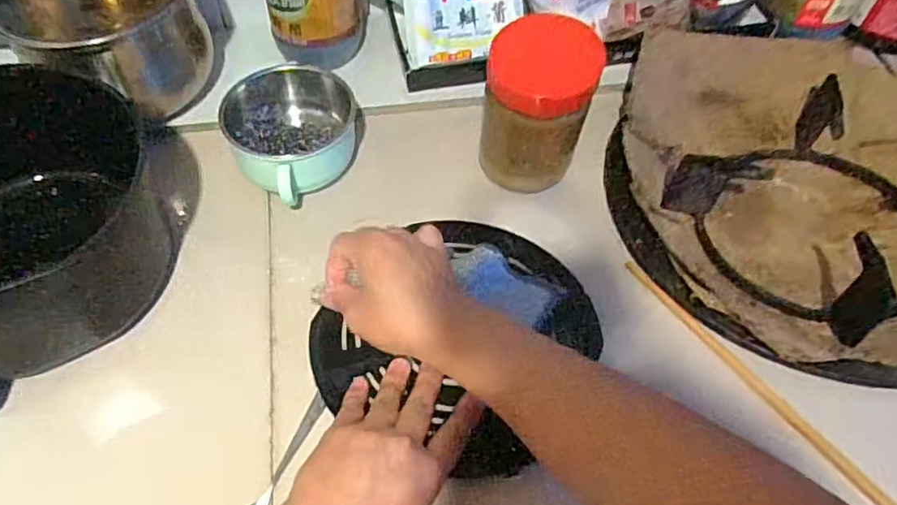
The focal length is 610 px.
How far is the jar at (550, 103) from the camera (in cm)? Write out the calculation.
Opposite edges: (563, 14), (501, 187)
Physical size ≈ 14.4 cm
Size in the image = √((563 − 501)² + (187 − 14)²) = 184 px
Depth = focal length × physical size ÷ size in the image = 610 × 14.4 ÷ 184 = 47.7 cm
